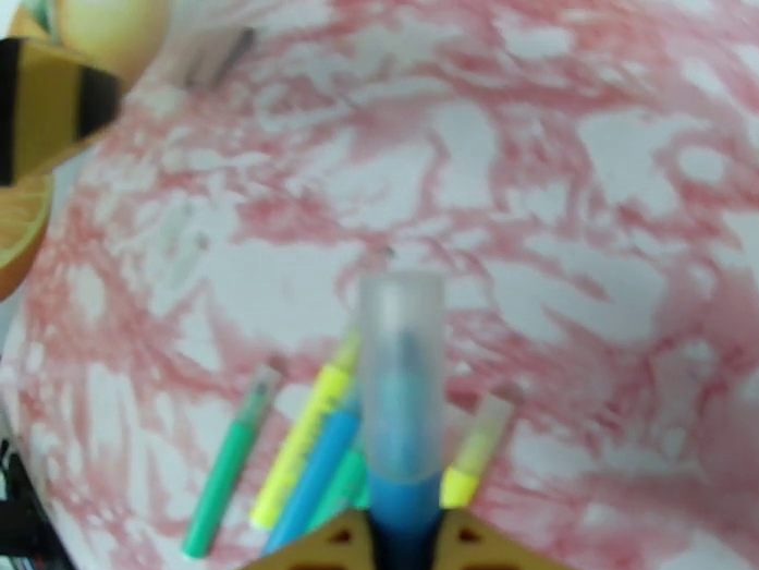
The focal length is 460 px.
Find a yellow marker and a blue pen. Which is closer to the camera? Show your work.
Yellow marker: pixel (333, 378), depth ≈ 21.5 cm
Blue pen: pixel (401, 302), depth ≈ 7.4 cm
Comparison: 7.4 < 21.5
Closer to the camera: blue pen
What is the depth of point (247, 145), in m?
0.309
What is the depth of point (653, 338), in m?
0.182
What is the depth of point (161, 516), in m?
0.241
